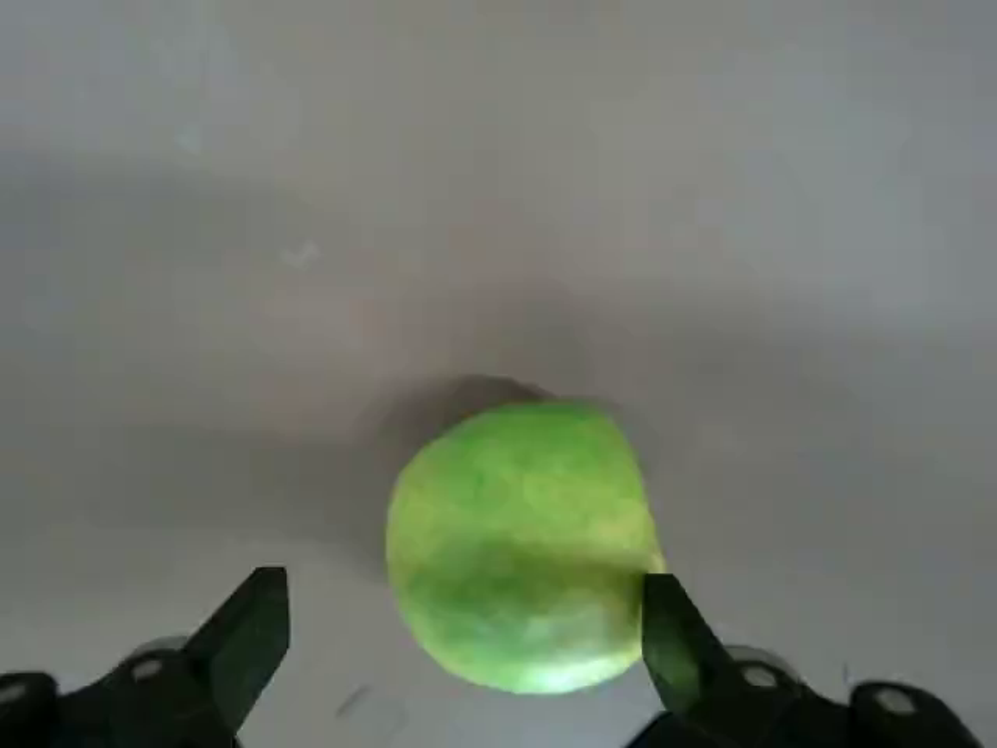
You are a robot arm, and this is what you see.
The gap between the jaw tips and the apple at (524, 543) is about 1 inch.
